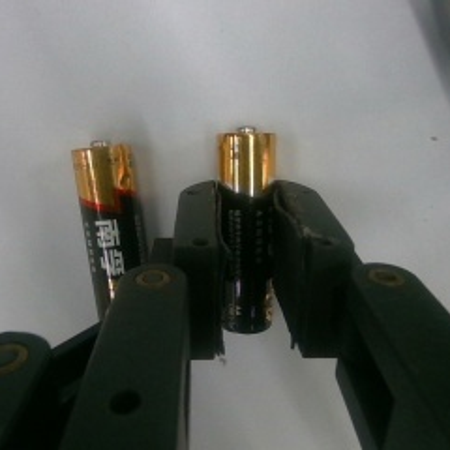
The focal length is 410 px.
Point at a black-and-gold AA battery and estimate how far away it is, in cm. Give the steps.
Location: (100, 162)
Edge pixels: (85, 231), (141, 222)
Size in the image = sqrt((141 - 85)^2 + (231 - 222)^2) = 57 px
True size ≈ 1.3 cm
Distance from the camera = focal length * true size / size in the image = 410 * 1.3 / 57 = 9.4 cm
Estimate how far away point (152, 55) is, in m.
0.10
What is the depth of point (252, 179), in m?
0.09
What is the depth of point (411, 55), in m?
0.10
